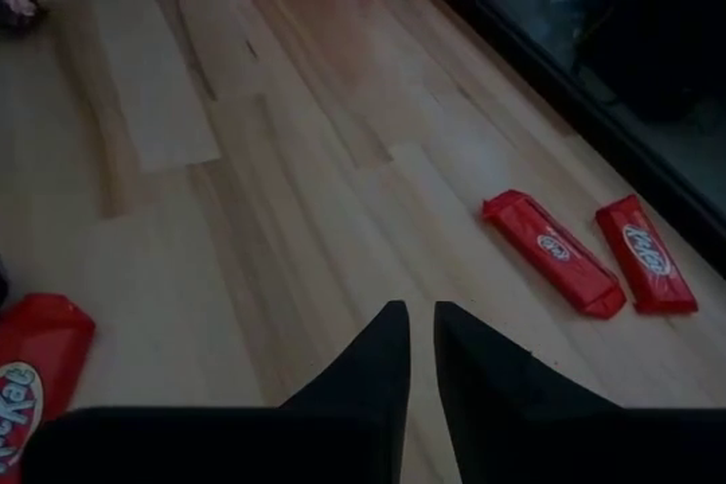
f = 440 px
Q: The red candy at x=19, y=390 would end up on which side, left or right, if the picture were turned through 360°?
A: Left
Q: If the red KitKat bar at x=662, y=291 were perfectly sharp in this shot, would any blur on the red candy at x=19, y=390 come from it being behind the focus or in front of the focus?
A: In front of the focus
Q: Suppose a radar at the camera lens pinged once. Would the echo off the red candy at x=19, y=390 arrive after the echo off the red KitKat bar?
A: No
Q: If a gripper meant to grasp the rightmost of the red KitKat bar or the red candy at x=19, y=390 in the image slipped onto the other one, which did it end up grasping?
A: The red candy
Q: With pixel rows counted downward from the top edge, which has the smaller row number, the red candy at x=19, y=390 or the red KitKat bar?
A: The red KitKat bar
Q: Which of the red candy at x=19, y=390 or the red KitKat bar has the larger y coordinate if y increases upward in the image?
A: The red KitKat bar
